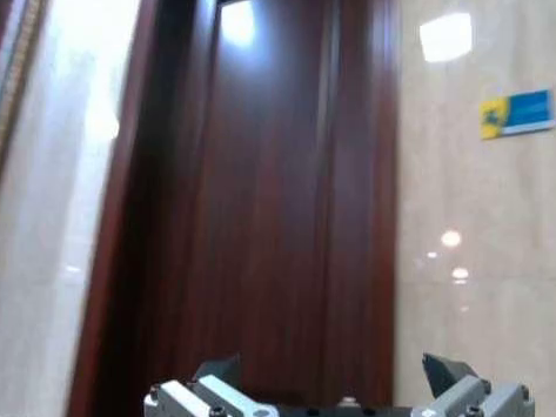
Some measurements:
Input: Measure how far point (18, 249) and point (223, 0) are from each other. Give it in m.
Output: Around 0.875 m.
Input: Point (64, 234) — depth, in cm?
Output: Around 117.9 cm.
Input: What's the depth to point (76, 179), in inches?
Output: Around 48.0 in.
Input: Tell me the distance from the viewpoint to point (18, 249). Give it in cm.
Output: Around 125.9 cm.
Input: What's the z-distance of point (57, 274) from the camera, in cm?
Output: Around 114.4 cm.
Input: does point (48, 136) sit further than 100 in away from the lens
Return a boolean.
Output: False
